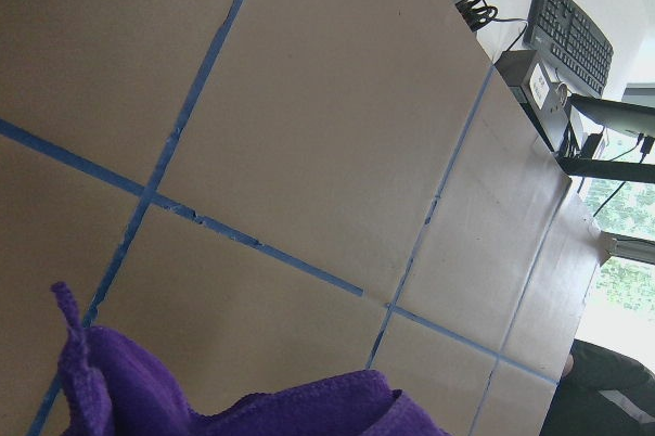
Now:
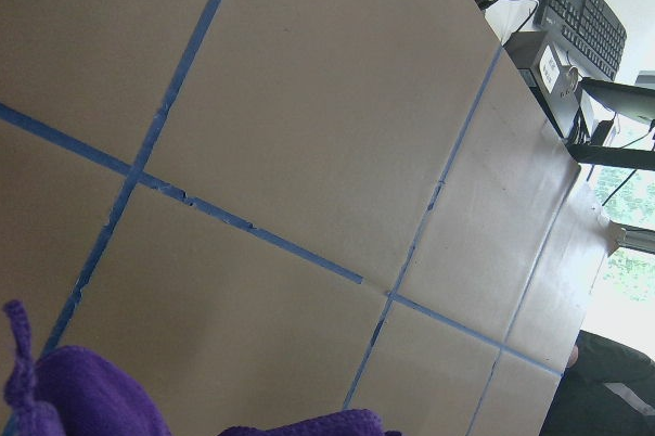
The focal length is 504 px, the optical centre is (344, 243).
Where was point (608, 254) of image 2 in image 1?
[601, 263]
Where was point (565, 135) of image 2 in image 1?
[555, 148]
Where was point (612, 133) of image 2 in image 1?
[601, 146]
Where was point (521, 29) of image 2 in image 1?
[511, 48]
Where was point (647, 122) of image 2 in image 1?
[635, 135]
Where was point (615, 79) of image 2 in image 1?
[603, 94]
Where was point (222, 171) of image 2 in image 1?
[230, 191]
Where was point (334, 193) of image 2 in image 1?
[335, 209]
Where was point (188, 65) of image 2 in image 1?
[198, 91]
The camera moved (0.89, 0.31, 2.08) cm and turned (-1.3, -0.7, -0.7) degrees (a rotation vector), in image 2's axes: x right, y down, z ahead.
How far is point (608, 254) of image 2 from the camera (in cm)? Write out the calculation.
In image 1: (601, 263)
Lens distortion: small
Without the rotation = (601, 263) rotated by (1.3, 0.7, 0.7) degrees = (608, 255)
Shift in y = 255 - 254 = 1 px, too small to triangulate
Estimated depth ≈ 132.3 cm
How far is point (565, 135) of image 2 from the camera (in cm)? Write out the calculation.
In image 1: (555, 148)
Lens distortion: small
Without the rotation = (555, 148) rotated by (1.3, 0.7, 0.7) degrees = (564, 138)
Shift in y = 138 - 135 = 3 px, too small to triangulate
Estimated depth ≈ 105.3 cm
